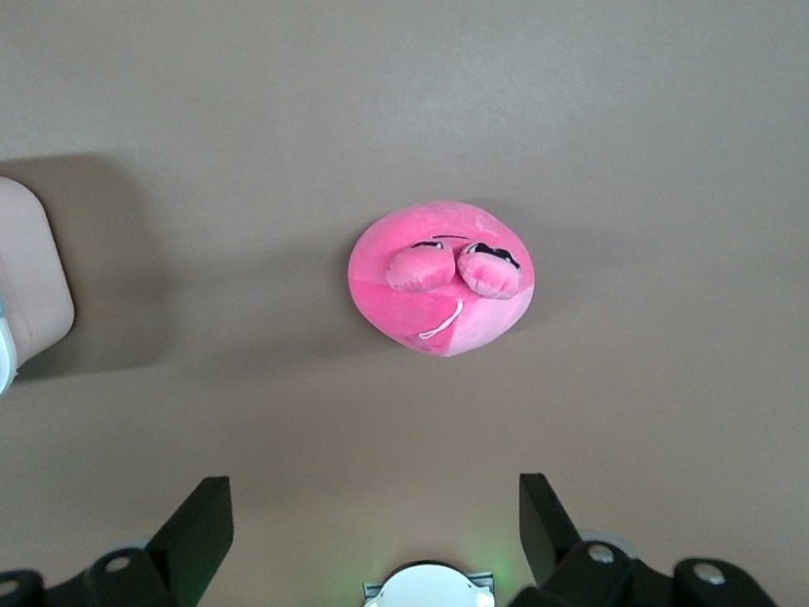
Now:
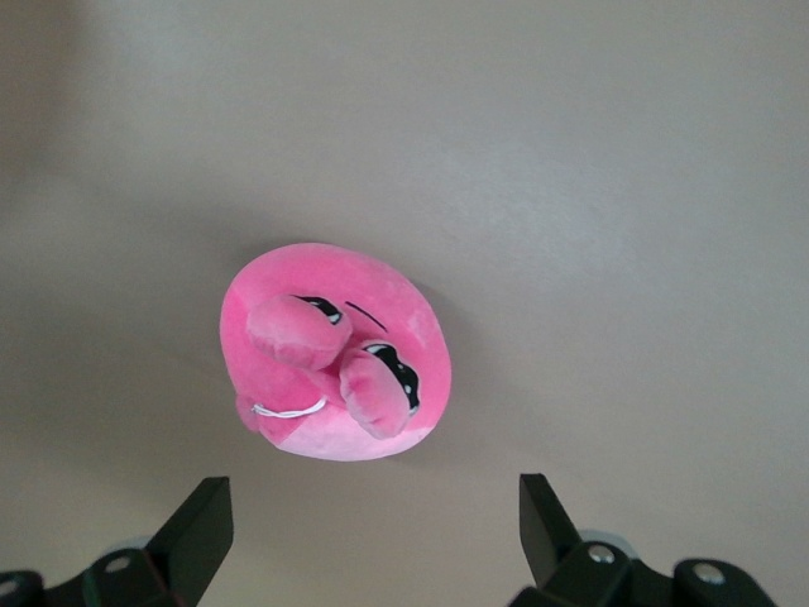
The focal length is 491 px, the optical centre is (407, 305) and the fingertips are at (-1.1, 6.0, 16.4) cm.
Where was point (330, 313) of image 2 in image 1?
[434, 244]
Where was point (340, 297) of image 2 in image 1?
[428, 236]
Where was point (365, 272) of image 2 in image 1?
[430, 212]
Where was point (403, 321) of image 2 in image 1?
[474, 227]
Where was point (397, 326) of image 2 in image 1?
[473, 232]
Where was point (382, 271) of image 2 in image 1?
[438, 205]
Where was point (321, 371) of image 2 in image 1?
[450, 282]
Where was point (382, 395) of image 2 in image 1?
[497, 269]
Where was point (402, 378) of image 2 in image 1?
[500, 255]
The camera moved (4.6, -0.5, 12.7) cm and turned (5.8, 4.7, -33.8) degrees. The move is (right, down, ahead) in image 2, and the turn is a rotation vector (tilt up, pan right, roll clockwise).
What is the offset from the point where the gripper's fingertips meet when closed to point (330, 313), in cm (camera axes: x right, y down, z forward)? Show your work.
Same point in image 1: (434, 244)
Lens distortion: small
With the camera's turn undone = (434, 244) rotated by (-5.8, -4.7, 33.8) degrees = (411, 305)
Parallax in x = 411 - 330 = 81 px
Pixels from centre = 411 - 407 = 4 px
Depth = (focal length * move right - pixels from centre * move ahead) / parallax = (491 * 4.6 - 4 * 12.7) / 81 = (2258.6 - 50.8) / 81 = 2207.8 / 81 = 27.3 cm
Right of the camera = (x - centre x) * depth / focal length = (330 - 407) * 27.3 / 491 = -4.3 cm
Down from the camera = (y - centre y) * depth / focal length = (313 - 305) * 27.3 / 491 = 0.4 cm
From the fingertips = (right, down, depth) - fingertips = (-4.3, 0.4, 27.3) - (-1.1, 6.0, 16.4) = (-3.2, -5.6, 10.9) cm
Would closing now pinch that exact spot? no
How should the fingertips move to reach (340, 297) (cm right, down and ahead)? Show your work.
Same point in image 1: (428, 236)
Lens distortion: small
With the camera's turn undone = (428, 236) rotated by (-5.8, -4.7, 33.8) degrees = (410, 295)
Parallax in x = 410 - 340 = 70 px
Pixels from centre = 410 - 407 = 3 px
Depth = (focal length * move right - pixels from centre * move ahead) / parallax = (491 * 4.6 - 3 * 12.7) / 70 = (2258.6 - 38.1) / 70 = 2220.5 / 70 = 31.7 cm
Right of the camera = (x - centre x) * depth / focal length = (340 - 407) * 31.7 / 491 = -4.3 cm
Down from the camera = (y - centre y) * depth / focal length = (297 - 305) * 31.7 / 491 = -0.5 cm
From the fingertips = (right, down, depth) - fingertips = (-4.3, -0.5, 31.7) - (-1.1, 6.0, 16.4) = (-3.2, -6.5, 15.3) cm
Would closing now pinch that exact spot? no
